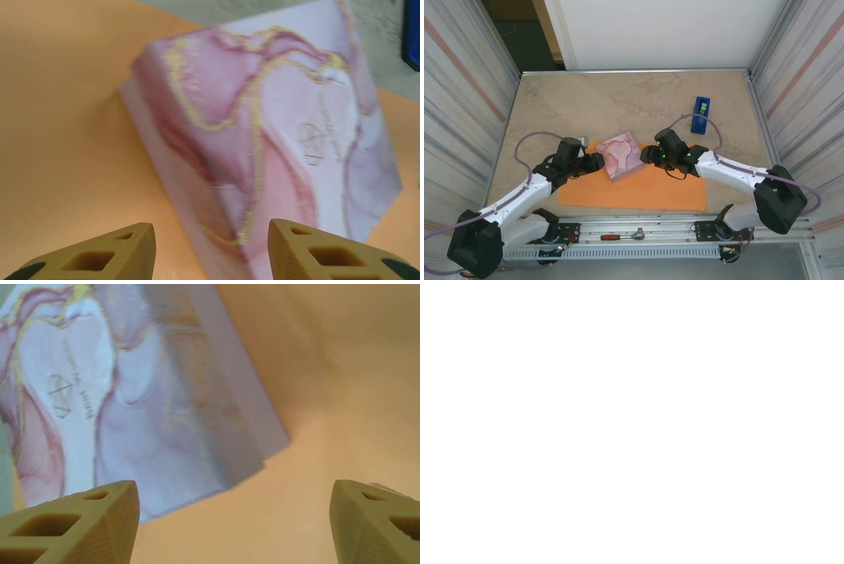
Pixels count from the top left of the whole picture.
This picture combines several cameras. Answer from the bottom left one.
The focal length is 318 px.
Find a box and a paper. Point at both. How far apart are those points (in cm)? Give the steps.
Box: at (115, 367), depth ≈ 14.1 cm
Paper: at (380, 335), depth ≈ 14.6 cm
Offset in the image plane ≈ 12.2 cm
Depth offset = 14.6 − 14.1 = 0.5 cm
Distance = √(offset in the image plane² + depth offset²) = √(12.2² + 0.5²) = 12.2 cm
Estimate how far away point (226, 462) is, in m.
0.12
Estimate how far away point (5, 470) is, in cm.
36.0
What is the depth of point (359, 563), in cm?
7.4
